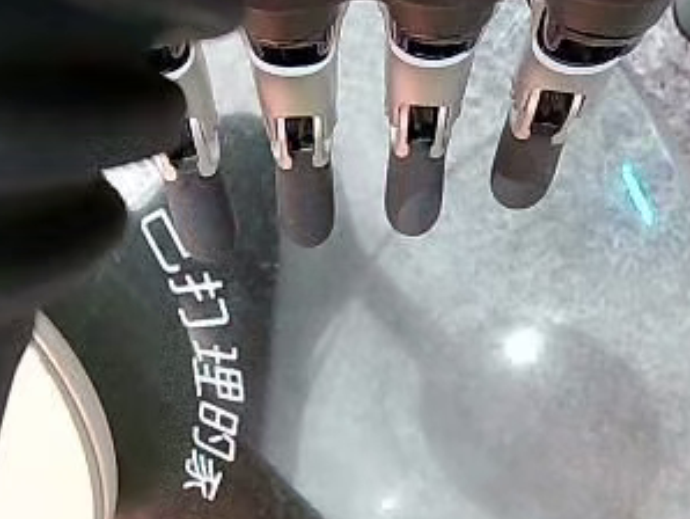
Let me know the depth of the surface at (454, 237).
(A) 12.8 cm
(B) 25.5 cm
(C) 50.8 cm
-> B
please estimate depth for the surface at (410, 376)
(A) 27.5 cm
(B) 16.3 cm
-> A
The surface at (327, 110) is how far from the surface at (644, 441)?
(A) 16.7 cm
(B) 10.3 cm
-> A
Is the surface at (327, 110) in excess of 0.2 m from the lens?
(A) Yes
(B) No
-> B
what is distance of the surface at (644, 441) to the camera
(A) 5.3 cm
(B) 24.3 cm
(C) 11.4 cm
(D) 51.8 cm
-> B
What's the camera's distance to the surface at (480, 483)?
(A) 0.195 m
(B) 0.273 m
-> B
